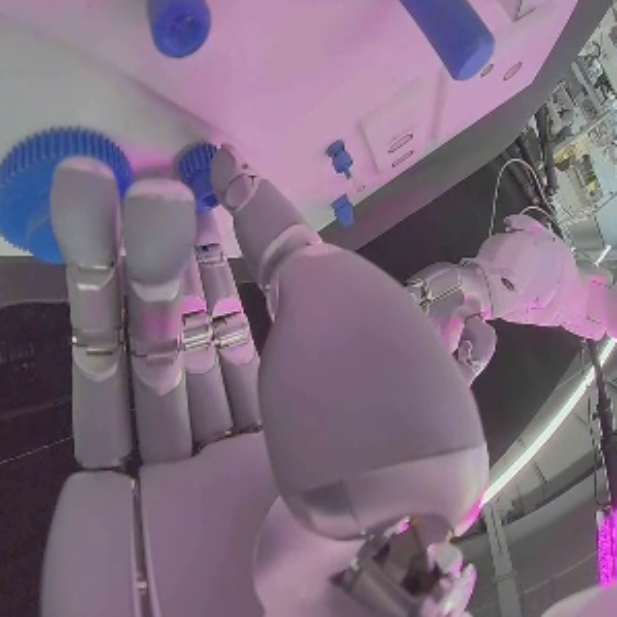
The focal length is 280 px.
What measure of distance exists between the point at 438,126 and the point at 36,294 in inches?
13.83

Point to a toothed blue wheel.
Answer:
(29, 192)

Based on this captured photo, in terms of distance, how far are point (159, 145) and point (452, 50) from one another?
113 mm

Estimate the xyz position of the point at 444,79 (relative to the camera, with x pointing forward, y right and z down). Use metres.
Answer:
(0.154, 0.098, -0.123)

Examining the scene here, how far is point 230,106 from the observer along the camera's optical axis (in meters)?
0.090

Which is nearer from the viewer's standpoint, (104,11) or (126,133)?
(104,11)

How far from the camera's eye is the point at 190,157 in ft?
0.360

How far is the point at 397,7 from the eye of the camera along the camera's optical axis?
7.5cm

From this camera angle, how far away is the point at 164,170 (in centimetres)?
11.3

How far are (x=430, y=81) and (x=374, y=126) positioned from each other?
0.159ft

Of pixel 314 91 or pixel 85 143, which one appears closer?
pixel 85 143

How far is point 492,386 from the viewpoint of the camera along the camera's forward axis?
46.24 inches

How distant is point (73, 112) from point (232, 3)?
6.1 centimetres

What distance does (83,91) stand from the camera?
0.189ft

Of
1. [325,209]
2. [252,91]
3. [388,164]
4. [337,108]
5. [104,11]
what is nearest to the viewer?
[104,11]

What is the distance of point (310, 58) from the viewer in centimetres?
8.5

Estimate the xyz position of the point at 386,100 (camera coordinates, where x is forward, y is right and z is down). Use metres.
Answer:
(0.154, 0.052, -0.105)

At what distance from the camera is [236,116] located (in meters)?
0.098
